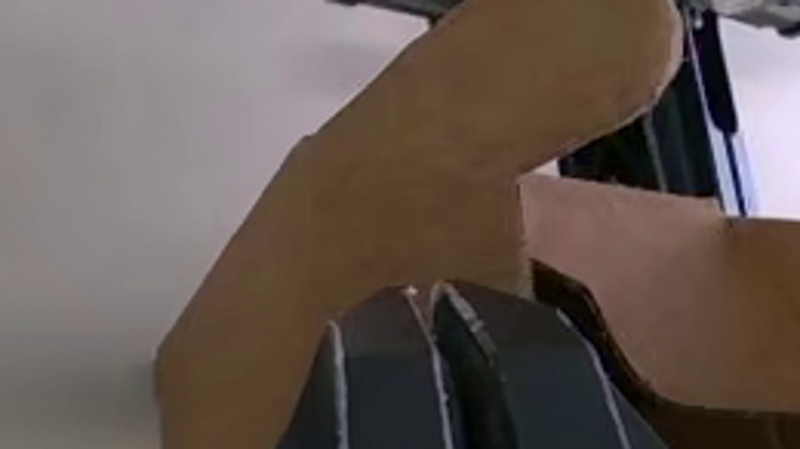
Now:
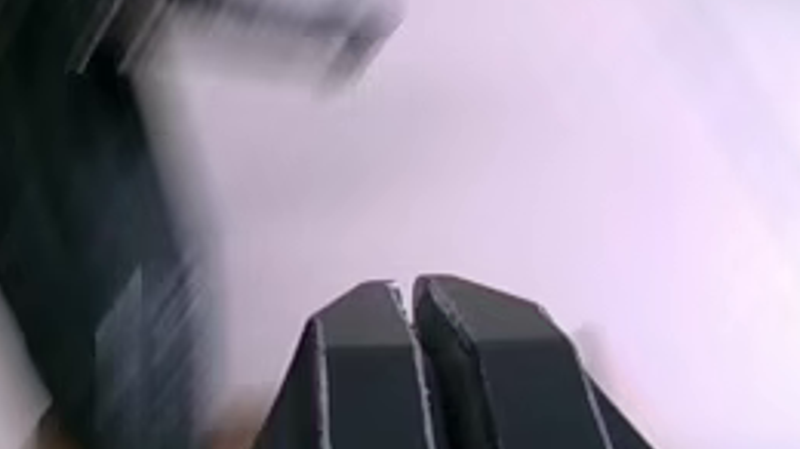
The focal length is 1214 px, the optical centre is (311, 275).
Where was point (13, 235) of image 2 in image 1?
moved
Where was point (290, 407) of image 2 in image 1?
on the gripper
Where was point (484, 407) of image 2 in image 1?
on the gripper
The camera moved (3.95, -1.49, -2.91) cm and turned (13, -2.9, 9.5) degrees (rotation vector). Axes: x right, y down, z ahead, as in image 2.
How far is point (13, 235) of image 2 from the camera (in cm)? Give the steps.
Match in image 1: it moved, so can't triangulate
Depth by eye ~ 14.7 cm
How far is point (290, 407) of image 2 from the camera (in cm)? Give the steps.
Match in image 1: it moves with the camera, so can't triangulate
Depth by eye ~ 7.4 cm
